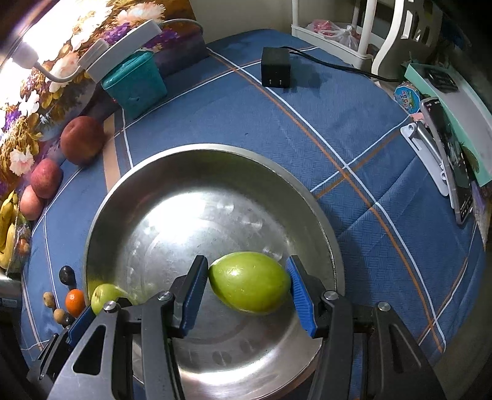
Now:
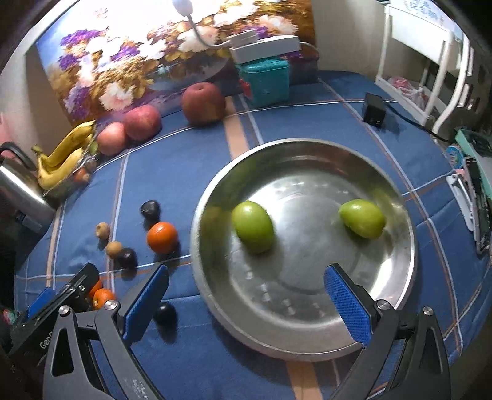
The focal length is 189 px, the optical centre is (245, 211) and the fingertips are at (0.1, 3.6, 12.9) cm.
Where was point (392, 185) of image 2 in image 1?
[296, 186]
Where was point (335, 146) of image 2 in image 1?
[205, 150]
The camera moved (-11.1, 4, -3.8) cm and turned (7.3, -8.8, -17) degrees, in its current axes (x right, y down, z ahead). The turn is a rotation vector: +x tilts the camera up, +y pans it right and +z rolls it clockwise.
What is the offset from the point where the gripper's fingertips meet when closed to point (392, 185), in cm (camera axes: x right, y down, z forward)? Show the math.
Match in image 1: (296, 186)
Lens distortion: too large to triangulate
Depth ≈ 16.8 cm
Right of the camera ≈ 17.0 cm
Down from the camera ≈ -3.0 cm
Offset = (right, down, depth) − fingertips = (17.0, -3.0, 16.8) − (0.1, 3.6, 12.9) = (16.9, -6.6, 3.9) cm
Would the fingertips close on that exact spot? no
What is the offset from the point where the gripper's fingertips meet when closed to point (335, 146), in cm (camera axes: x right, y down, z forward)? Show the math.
Match in image 1: (205, 150)
Lens distortion: too large to triangulate
Depth ≈ 20.3 cm
Right of the camera ≈ 11.0 cm
Down from the camera ≈ -7.9 cm
Offset = (right, down, depth) − fingertips = (11.0, -7.9, 20.3) − (0.1, 3.6, 12.9) = (10.9, -11.5, 7.4) cm
Would the fingertips close on that exact spot? no
